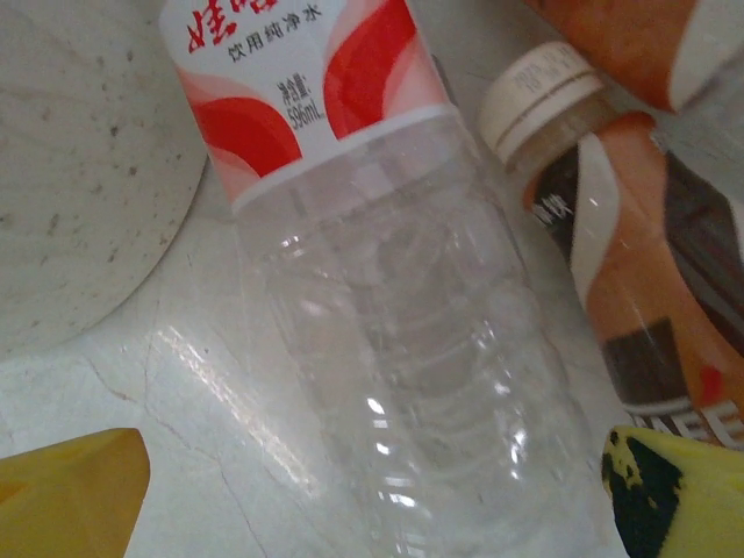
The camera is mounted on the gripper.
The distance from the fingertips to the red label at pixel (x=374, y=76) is 7.6 cm.
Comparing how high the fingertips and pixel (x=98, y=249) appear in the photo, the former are lower.
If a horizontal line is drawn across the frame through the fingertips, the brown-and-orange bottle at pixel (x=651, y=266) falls above it.
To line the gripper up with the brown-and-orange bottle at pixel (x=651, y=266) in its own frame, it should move 6.1 cm right and 3.1 cm up.
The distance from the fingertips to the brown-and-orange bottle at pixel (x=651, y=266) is 7.2 cm.
